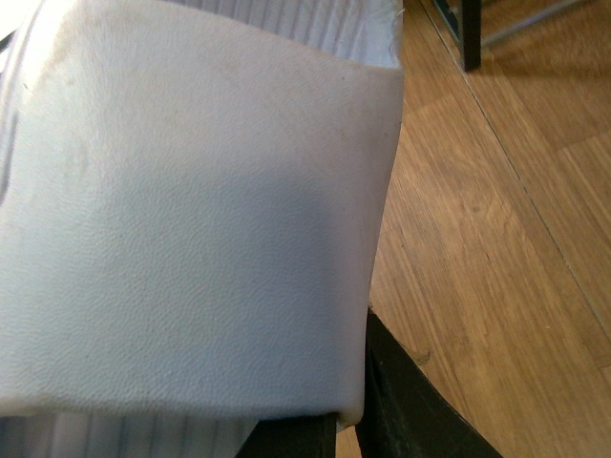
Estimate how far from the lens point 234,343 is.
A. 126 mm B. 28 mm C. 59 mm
C
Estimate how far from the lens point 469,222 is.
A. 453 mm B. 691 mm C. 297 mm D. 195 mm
A
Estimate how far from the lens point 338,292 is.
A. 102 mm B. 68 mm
B
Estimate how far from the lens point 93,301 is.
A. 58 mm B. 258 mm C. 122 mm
A
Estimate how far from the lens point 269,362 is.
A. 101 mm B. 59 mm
B
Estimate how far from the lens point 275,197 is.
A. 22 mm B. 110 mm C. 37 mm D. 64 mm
D
